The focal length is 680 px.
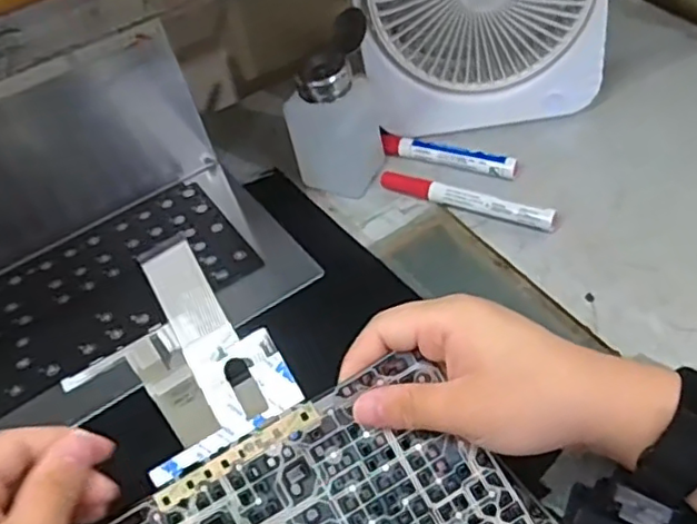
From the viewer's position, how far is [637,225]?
476 mm

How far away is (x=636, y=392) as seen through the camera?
297 millimetres

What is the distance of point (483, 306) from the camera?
1.055ft

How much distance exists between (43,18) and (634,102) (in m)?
0.448

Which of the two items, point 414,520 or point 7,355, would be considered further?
point 7,355

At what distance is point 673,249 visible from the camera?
1.482 feet

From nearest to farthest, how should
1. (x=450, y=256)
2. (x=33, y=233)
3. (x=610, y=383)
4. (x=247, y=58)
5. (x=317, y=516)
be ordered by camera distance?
(x=610, y=383) < (x=317, y=516) < (x=450, y=256) < (x=33, y=233) < (x=247, y=58)

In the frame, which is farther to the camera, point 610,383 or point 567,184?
point 567,184

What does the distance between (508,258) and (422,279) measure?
6.4 cm

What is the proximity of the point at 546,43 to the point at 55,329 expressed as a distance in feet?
1.381

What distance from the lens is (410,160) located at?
56.6cm

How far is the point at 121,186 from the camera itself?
0.604 meters

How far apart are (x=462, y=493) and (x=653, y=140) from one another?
1.145ft

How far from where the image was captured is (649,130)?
0.535 metres

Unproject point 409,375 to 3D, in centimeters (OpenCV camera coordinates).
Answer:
(3.1, 5.8, 34.2)

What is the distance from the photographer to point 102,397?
45.2 cm

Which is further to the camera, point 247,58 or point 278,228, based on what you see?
point 247,58

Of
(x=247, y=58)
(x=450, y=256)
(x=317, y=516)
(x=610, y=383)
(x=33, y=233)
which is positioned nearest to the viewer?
(x=610, y=383)

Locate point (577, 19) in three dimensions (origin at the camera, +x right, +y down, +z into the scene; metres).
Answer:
(0.175, -0.185, 0.512)

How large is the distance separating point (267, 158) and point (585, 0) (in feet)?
0.948

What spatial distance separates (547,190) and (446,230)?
8.8cm

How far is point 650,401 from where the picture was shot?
293mm

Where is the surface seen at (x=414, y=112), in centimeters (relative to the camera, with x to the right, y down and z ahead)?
(5.5, -12.1, 56.1)
